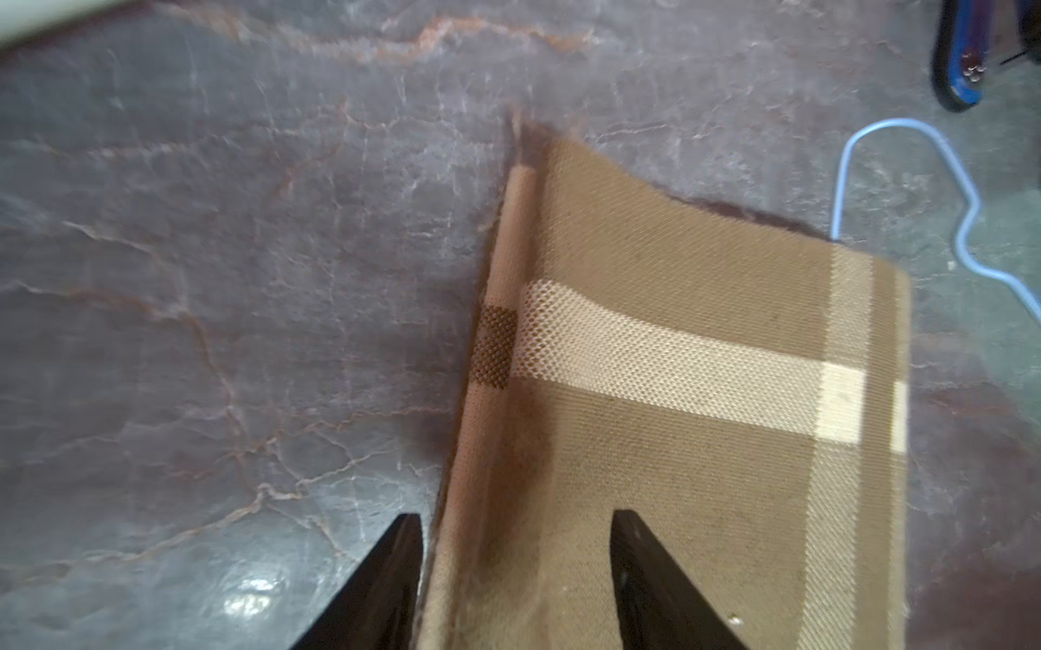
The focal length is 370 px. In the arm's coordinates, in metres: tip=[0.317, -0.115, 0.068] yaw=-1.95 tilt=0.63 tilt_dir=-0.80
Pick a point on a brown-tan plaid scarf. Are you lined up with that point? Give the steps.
Brown-tan plaid scarf: at (688, 373)
Spot straight below the gripper: (483, 477)
Error right in the picture ≈ 0.084 m
Error up in the picture ≈ 0.036 m
Picture right, in the arm's axes = (cos(yaw), sin(yaw)) = (cos(-1.95), sin(-1.95)) = (-0.370, -0.929)
Picture up, in the arm's axes = (-sin(yaw), cos(yaw)) = (0.929, -0.370)
Move = error right × picture right + error up × picture up = 0.084 × (-0.370, -0.929) + 0.036 × (0.929, -0.370) = (0.002, -0.091) m
New position = tip + move = (0.317, -0.115) + (0.002, -0.091) = (0.319, -0.206) m
Length of the move = √(0.002² + (-0.091)²) = 0.091 m
Lined up (within 0.02 m)? 0.091 ≥ 0.02, so no
